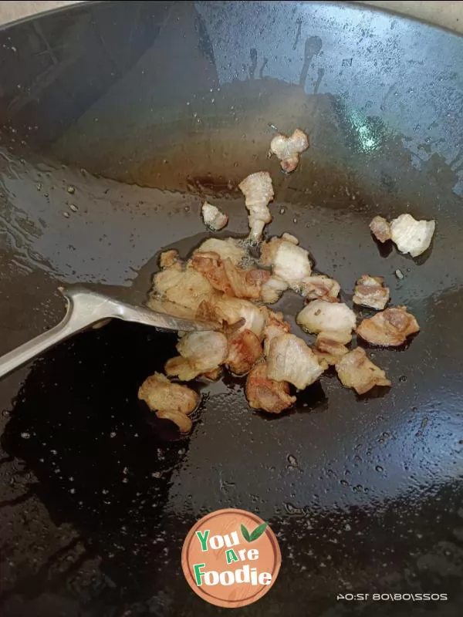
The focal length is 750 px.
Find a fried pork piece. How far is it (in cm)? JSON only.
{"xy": [230, 275], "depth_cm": 44.5}
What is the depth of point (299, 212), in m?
0.48
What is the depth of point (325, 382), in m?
0.43
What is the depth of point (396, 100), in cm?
45.3
